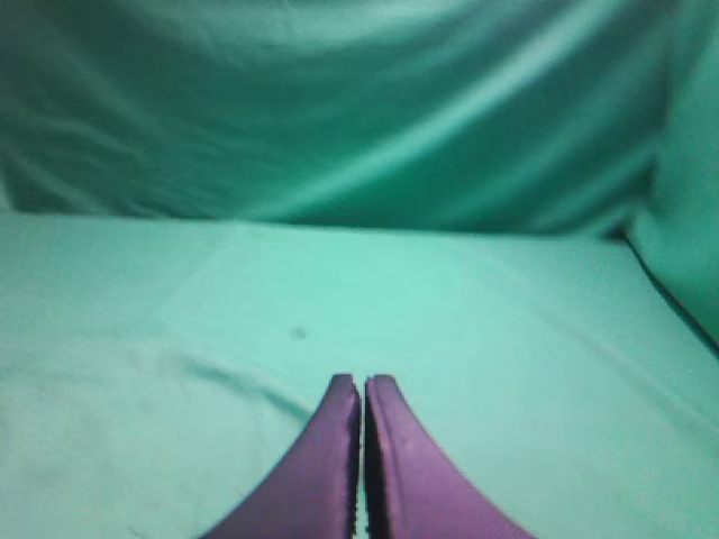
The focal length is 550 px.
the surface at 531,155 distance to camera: 690 millimeters
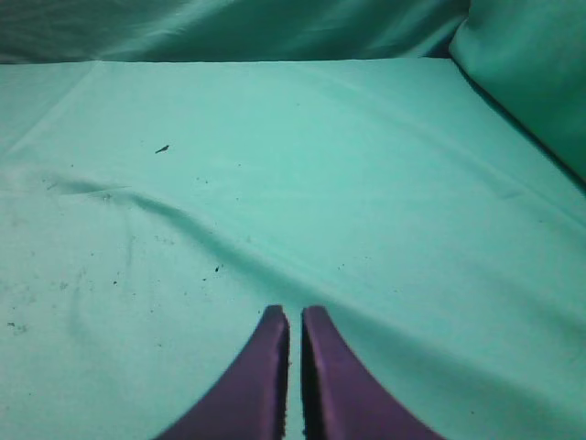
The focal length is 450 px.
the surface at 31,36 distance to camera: 701 millimeters
